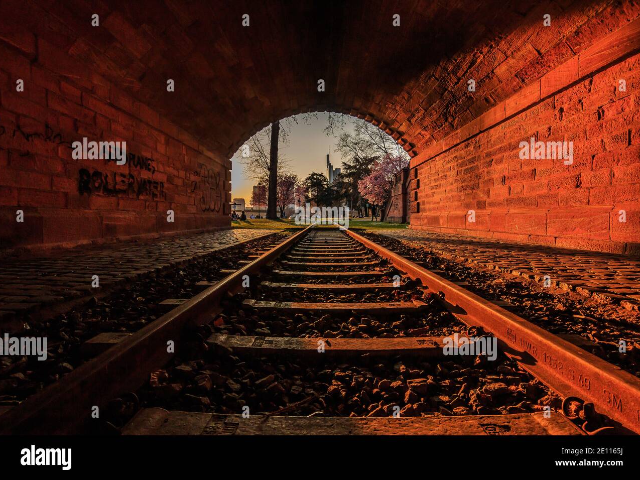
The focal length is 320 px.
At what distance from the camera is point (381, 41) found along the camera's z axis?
29.5 feet

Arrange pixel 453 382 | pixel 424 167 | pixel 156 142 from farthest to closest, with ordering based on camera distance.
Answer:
pixel 424 167 → pixel 156 142 → pixel 453 382

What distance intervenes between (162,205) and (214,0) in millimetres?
5509

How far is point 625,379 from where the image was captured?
129 centimetres

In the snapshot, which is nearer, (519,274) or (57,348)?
(57,348)

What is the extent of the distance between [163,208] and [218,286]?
25.4 ft

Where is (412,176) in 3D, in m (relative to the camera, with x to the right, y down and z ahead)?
(4.68, -3.19, 16.08)

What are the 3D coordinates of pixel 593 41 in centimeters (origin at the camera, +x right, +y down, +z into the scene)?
(495, -359, 573)

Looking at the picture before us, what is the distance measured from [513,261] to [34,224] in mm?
7819

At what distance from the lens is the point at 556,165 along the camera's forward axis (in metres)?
6.77

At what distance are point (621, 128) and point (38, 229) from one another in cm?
1003

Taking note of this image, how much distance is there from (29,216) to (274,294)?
4743 mm

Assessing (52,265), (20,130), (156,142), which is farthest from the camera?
(156,142)

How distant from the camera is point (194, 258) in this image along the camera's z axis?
5380 mm

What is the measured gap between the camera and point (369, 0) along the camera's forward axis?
7.70 m

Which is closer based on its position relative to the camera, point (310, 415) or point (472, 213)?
point (310, 415)

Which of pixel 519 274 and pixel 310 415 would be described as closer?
pixel 310 415

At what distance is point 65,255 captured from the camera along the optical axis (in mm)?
5271

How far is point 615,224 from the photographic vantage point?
5477mm

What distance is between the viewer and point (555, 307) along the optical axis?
2841 mm

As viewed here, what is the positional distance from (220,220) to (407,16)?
424 inches

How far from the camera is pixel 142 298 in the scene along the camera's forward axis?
3.03m

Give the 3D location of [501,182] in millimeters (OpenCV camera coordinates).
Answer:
(5015, -1587, 8767)
